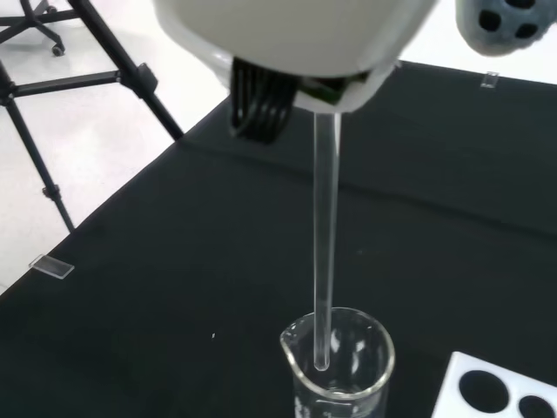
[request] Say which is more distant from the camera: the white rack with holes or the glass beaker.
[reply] the glass beaker
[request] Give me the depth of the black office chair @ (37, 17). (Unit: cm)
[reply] roughly 266.2 centimeters
